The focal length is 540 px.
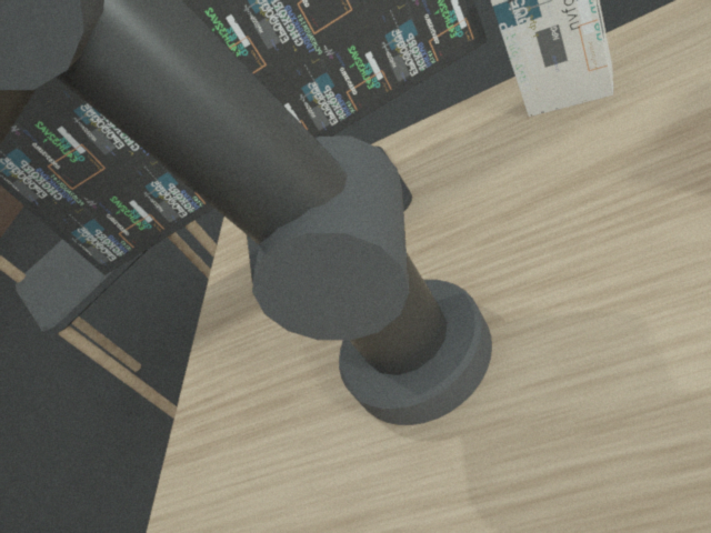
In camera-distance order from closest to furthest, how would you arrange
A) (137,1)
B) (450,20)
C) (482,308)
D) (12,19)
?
(12,19)
(137,1)
(482,308)
(450,20)

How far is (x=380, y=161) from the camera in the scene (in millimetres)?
379

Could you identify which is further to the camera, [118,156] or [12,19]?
[118,156]

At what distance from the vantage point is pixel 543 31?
55.7 centimetres

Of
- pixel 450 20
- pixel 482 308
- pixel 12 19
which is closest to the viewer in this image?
pixel 12 19

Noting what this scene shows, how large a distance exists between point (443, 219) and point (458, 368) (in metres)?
0.220

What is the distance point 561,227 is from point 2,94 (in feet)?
1.415

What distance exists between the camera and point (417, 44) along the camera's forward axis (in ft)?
1.957

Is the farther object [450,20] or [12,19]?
[450,20]

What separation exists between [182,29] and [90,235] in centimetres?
44.2

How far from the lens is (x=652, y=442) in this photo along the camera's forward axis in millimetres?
341

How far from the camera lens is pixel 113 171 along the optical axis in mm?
603

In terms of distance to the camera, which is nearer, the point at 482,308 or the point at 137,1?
the point at 137,1

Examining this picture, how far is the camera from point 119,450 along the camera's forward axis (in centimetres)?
155.2

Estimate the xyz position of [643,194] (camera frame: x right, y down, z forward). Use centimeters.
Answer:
(25.3, -6.3, 47.7)

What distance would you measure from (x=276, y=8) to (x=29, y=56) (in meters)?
0.351

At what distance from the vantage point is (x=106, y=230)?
2.106ft

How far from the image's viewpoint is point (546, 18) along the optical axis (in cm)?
54.7

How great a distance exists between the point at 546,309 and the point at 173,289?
1.787 meters

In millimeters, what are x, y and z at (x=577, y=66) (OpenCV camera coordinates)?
(234, -212, 575)

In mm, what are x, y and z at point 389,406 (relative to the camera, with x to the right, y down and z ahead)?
(26, 107, 414)

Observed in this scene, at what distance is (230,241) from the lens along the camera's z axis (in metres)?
0.775

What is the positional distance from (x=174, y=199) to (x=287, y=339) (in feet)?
0.717
